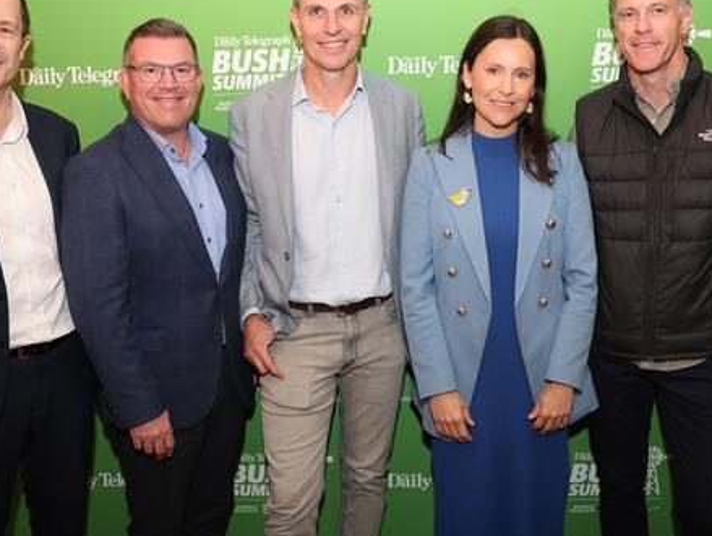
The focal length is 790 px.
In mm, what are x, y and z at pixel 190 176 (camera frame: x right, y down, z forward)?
(-521, -289, 2527)

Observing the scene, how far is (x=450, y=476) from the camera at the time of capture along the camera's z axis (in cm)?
254

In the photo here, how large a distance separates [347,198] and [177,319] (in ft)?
2.16

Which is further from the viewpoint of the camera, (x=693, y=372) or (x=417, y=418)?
(x=417, y=418)

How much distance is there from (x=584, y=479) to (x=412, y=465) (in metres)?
0.71

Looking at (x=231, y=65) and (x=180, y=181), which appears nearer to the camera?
(x=180, y=181)

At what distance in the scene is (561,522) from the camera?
8.31ft

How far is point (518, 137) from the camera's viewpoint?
2.44 m

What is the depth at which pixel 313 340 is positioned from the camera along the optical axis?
2595 millimetres

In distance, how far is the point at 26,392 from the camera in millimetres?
2452

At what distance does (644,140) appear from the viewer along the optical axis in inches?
95.3

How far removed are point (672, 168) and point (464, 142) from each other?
2.09 feet

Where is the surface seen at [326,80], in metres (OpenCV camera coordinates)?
(-0.09, -0.60, 2.57)

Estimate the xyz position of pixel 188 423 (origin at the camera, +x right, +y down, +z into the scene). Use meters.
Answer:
(-0.53, 0.50, 2.53)

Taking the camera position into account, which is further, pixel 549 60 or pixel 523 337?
pixel 549 60

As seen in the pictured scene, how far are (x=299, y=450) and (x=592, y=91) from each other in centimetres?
160

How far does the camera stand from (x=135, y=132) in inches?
96.7

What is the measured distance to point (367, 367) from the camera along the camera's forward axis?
265cm

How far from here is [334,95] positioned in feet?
8.52

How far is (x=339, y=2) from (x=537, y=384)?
1339 mm

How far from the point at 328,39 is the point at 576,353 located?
4.07 feet
